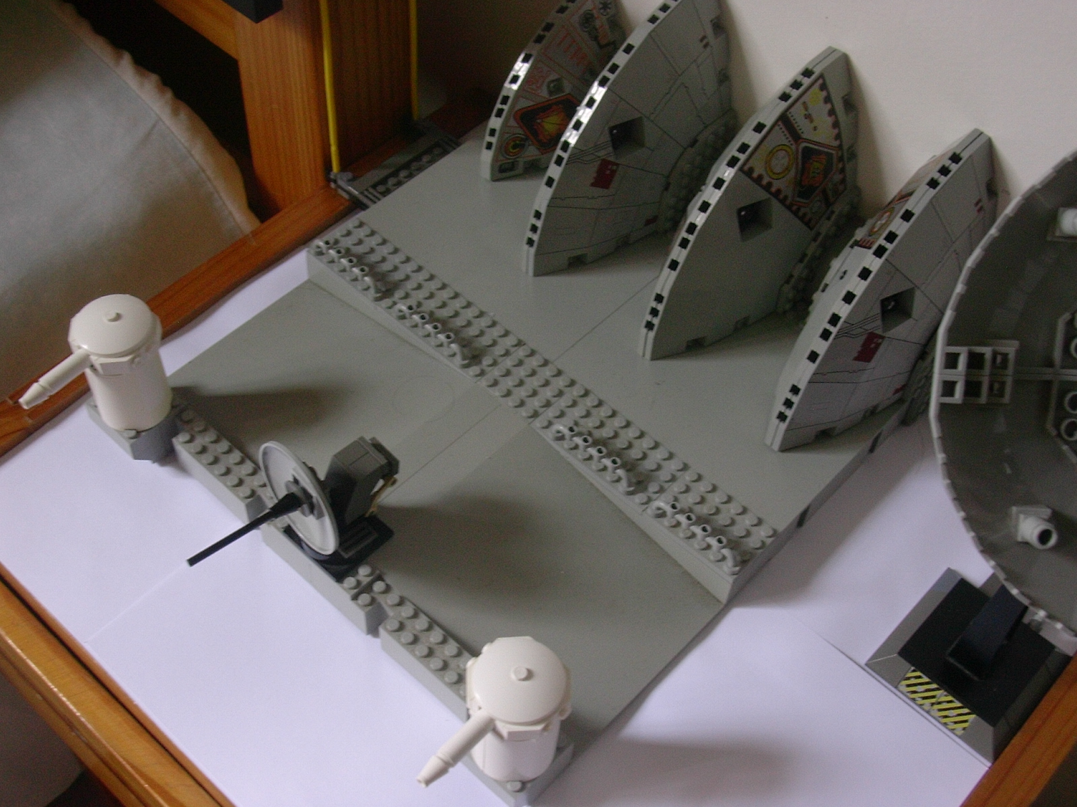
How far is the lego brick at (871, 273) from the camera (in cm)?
58.7
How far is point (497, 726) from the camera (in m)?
0.471
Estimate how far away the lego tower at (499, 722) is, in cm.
48.9
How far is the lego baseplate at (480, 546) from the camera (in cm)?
59.2
